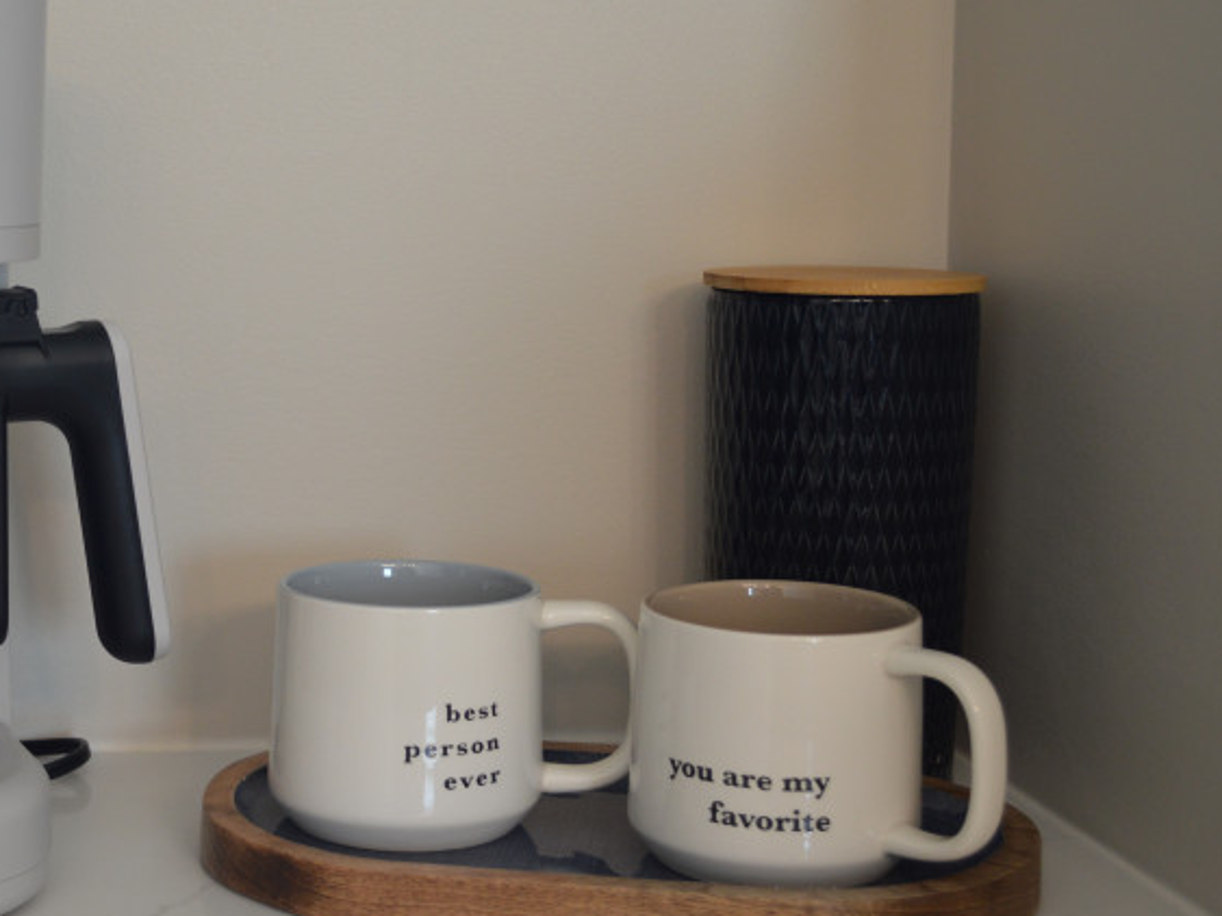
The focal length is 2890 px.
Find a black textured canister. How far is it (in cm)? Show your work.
Location: (847, 437)
Edge pixels: (804, 268), (930, 771)
Apparent size = sqrt((930 - 804)**2 + (771 - 268)**2) = 519 px
Physical size ~ 19.6 cm
Depth = focal length * physical size / apparent size = 2890 * 19.6 / 519 = 109.1 cm
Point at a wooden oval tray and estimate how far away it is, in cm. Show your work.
Location: (617, 886)
Edge pixels: (200, 854), (1034, 912)
Apparent size = sqrt((1034 - 200)**2 + (912 - 854)**2) = 836 px
Physical size ~ 28.1 cm
Depth = focal length * physical size / apparent size = 2890 * 28.1 / 836 = 97.1 cm
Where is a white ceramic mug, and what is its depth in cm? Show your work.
Location: (797, 736)
Edge pixels: (637, 697), (1006, 780)
Apparent size = sqrt((1006 - 637)**2 + (780 - 697)**2) = 378 px
Physical size ~ 12.6 cm
Depth = focal length * physical size / apparent size = 2890 * 12.6 / 378 = 96.3 cm
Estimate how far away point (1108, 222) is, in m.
1.045
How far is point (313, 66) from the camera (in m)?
1.155
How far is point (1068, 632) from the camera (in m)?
1.078
